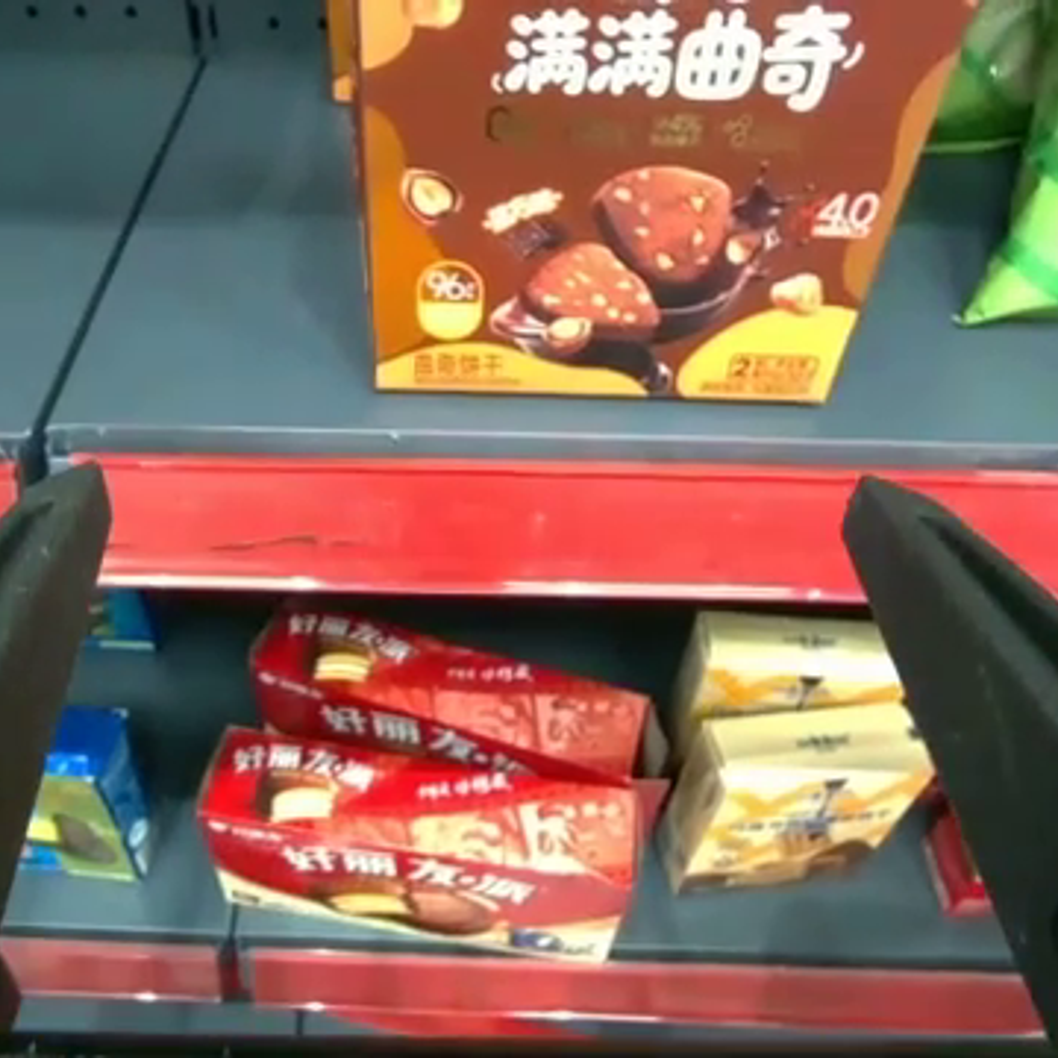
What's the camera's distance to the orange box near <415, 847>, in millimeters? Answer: approx. 543 millimeters
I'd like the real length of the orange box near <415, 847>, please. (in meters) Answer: approx. 0.25 meters
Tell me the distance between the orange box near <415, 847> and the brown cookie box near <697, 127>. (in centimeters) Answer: approx. 42 centimeters
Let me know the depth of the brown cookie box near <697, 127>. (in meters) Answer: approx. 0.24 meters
